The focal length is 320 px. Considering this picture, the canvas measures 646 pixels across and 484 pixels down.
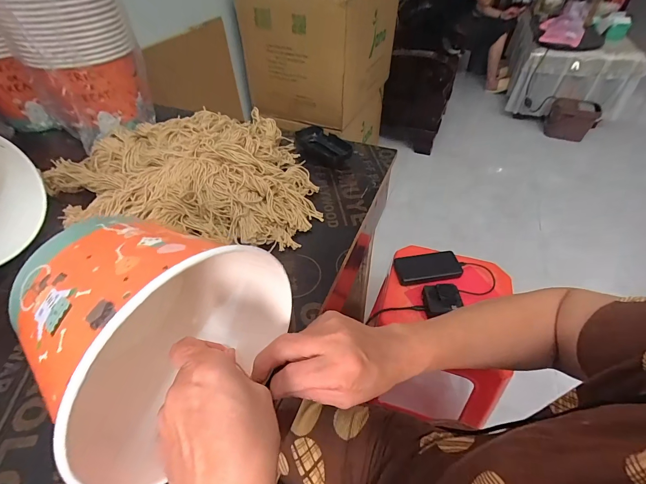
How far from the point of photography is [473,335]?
31.8 cm

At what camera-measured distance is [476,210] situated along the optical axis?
2.22m

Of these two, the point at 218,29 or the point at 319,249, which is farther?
the point at 218,29

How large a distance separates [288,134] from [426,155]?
1.86m

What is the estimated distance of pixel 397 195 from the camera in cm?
216.6

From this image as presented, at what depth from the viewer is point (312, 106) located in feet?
4.39

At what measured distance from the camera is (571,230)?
2.12 meters

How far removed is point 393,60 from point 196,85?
1.39 m

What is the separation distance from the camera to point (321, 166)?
0.52 meters

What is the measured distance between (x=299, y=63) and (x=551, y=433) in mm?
1261

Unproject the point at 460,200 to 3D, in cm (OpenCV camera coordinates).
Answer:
(96.8, -29.2, 224.6)

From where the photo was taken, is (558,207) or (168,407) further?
(558,207)

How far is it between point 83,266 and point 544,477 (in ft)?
1.07

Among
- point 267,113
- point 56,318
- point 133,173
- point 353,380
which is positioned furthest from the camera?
point 267,113

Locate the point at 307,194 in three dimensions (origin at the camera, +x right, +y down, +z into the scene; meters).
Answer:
(-0.023, -0.070, 0.472)

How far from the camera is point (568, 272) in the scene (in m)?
2.08

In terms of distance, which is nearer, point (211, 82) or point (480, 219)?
point (211, 82)

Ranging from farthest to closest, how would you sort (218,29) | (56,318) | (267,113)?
1. (267,113)
2. (218,29)
3. (56,318)

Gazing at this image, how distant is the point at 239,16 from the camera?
1.04 meters

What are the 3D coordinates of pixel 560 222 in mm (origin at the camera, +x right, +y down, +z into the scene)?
(1591, -132, 2129)

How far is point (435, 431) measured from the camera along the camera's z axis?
0.45m

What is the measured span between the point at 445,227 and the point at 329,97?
1.21 metres

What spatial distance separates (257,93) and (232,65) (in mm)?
158
